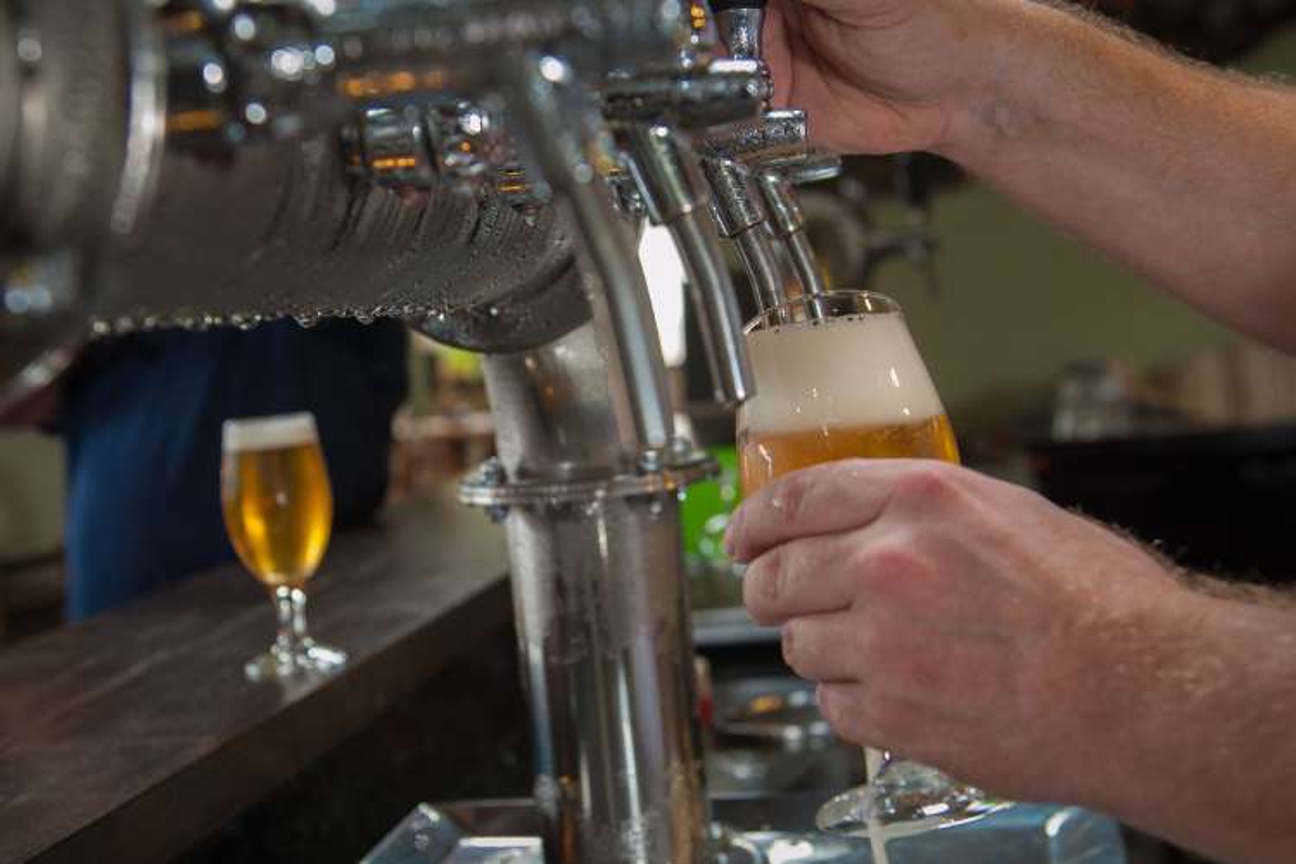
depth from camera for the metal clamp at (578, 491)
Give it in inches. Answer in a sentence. The metal clamp at (578, 491) is at a depth of 28.8 inches.
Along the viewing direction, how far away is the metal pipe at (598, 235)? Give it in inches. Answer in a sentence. From the viewpoint of this photo, the metal pipe at (598, 235) is 19.7 inches away.
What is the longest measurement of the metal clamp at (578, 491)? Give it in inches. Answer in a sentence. The real-world length of the metal clamp at (578, 491) comes to approximately 3.6 inches.
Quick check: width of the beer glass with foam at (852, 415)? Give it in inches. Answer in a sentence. Width-wise, the beer glass with foam at (852, 415) comes in at 2.8 inches.
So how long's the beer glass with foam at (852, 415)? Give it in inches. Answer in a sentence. Along its longest axis, the beer glass with foam at (852, 415) measures 7.2 inches.
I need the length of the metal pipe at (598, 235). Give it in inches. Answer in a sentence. The span of the metal pipe at (598, 235) along its longest direction is 3.9 inches.
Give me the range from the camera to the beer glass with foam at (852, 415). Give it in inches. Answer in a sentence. From where the picture was taken, the beer glass with foam at (852, 415) is about 27.7 inches away.
